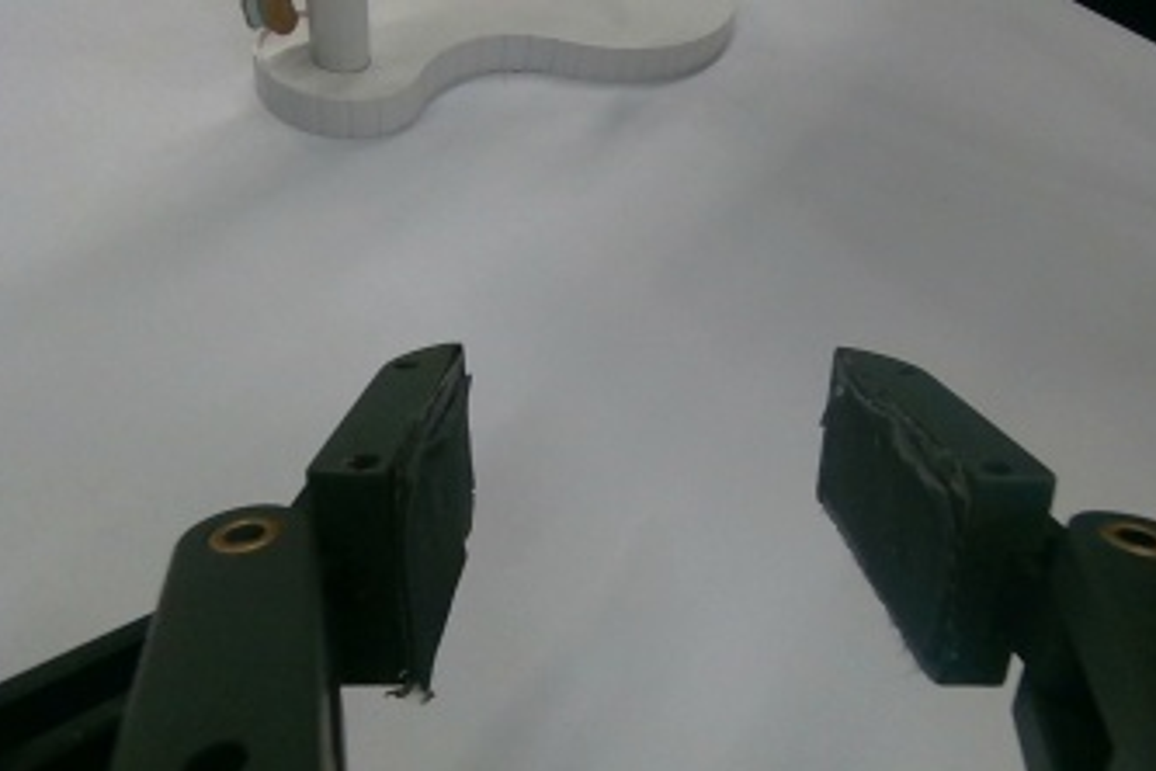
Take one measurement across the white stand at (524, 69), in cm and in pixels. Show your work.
Physical size ≈ 17.8 cm
Edges: (258, 69), (692, 69)
Size in pixels = 692 − 258 = 434 px
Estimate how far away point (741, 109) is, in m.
0.329
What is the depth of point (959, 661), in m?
0.082
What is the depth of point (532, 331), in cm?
23.3
